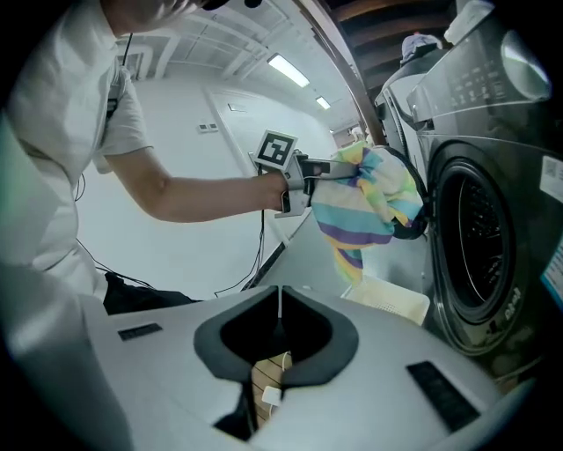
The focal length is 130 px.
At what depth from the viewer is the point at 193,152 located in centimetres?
91.1

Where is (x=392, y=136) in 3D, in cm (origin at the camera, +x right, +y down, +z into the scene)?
(78.4, -61.6, 67.0)

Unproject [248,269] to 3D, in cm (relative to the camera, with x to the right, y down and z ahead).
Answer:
(-30.5, 42.7, 115.3)

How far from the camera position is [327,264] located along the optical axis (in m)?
1.031

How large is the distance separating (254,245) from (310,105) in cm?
496.1

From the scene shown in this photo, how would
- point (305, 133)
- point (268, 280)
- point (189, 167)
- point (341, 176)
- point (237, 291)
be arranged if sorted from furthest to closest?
point (305, 133), point (268, 280), point (237, 291), point (189, 167), point (341, 176)

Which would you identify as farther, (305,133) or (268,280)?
(305,133)

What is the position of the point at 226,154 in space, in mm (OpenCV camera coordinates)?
(-544, -673, 1160)

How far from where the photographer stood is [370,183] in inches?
7.86

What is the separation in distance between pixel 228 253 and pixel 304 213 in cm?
136.4

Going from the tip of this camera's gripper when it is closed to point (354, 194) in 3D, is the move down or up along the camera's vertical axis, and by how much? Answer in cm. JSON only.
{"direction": "up", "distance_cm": 10.4}

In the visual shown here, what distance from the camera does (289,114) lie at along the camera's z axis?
7.741ft

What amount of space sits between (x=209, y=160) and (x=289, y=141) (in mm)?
1122

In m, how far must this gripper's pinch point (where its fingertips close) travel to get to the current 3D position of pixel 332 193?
0.194

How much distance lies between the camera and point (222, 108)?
1155 millimetres

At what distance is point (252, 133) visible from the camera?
1.459m

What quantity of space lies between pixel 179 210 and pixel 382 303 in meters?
0.783

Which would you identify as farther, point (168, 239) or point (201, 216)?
point (168, 239)

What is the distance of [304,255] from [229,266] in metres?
0.715

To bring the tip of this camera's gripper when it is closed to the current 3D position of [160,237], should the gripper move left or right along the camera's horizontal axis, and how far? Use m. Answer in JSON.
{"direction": "left", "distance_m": 0.777}

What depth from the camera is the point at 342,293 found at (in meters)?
0.734

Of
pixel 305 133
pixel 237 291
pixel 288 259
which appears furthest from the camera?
pixel 305 133

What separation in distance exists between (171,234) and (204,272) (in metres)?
0.353

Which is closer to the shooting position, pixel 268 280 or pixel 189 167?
pixel 189 167

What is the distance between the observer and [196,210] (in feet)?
0.801

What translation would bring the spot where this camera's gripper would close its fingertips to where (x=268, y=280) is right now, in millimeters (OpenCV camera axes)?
(-116, 481, 1065)

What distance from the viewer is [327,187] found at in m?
0.237
